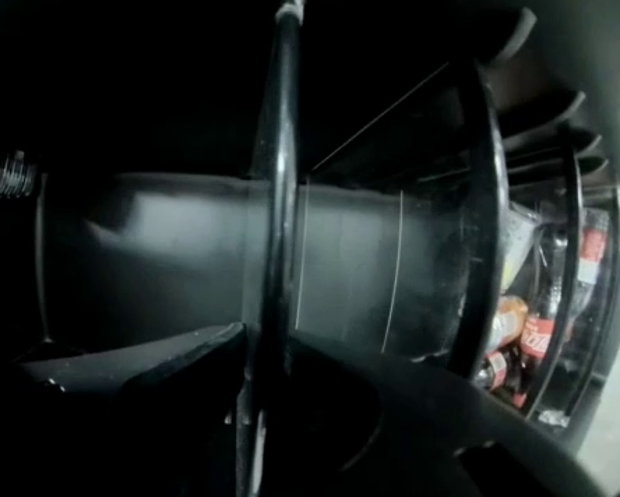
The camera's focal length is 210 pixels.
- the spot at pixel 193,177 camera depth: 22.1 centimeters
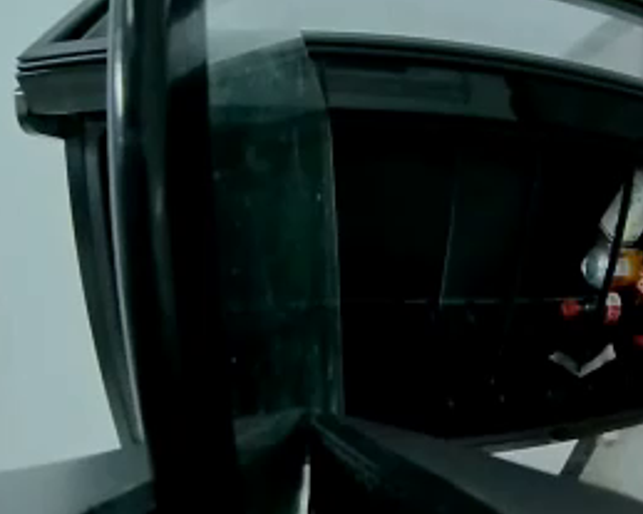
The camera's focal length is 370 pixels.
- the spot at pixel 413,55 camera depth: 20.3 centimeters
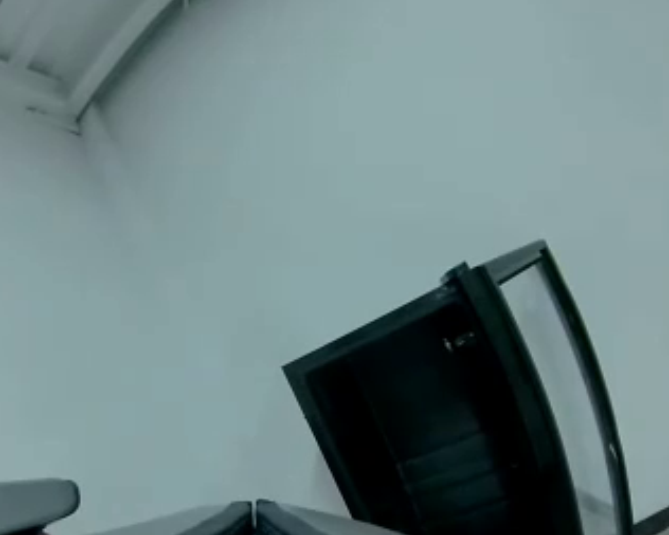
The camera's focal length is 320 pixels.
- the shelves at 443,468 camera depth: 74.2 centimeters
